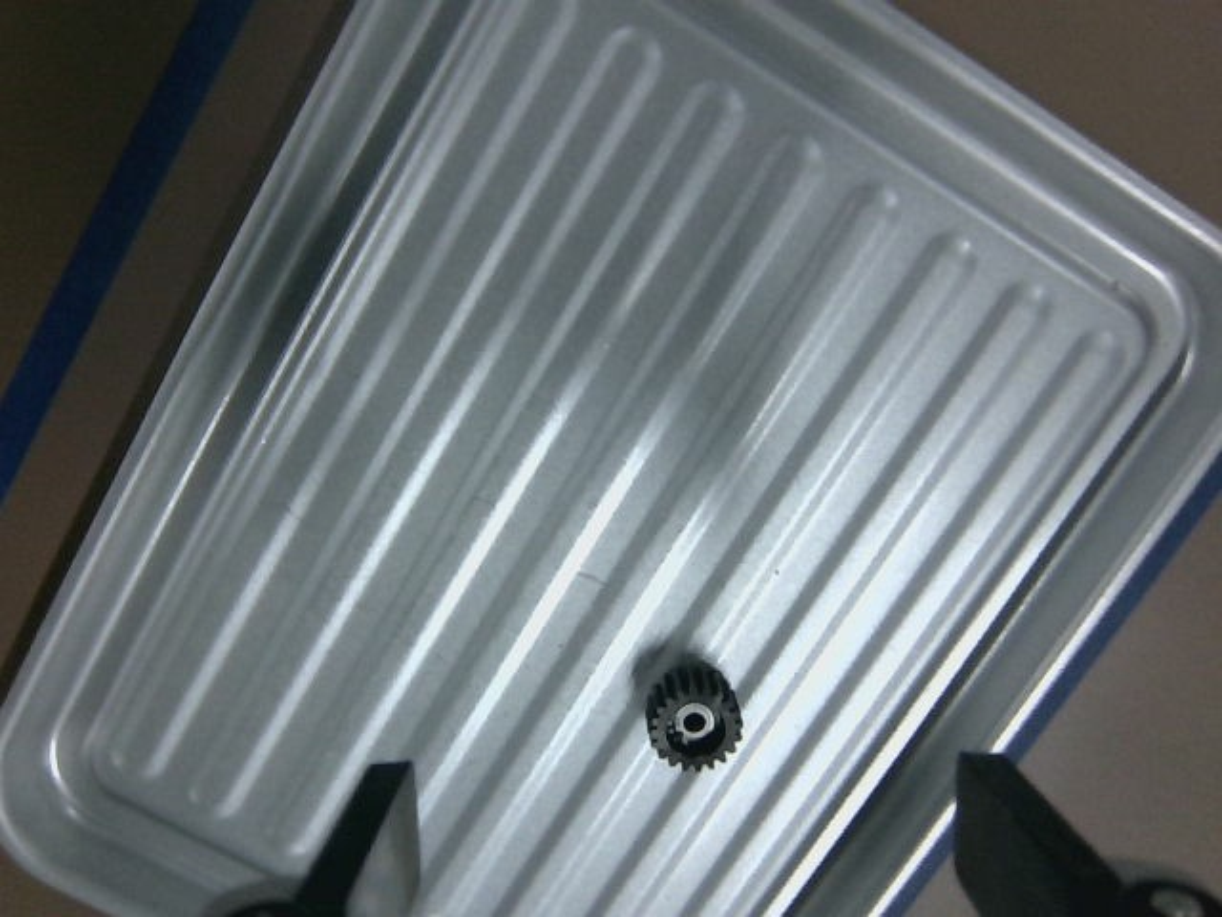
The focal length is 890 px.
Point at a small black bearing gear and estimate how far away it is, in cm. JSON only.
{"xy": [694, 717], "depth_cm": 20.4}
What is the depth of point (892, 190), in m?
0.191
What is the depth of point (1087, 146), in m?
0.186
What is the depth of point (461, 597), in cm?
20.6
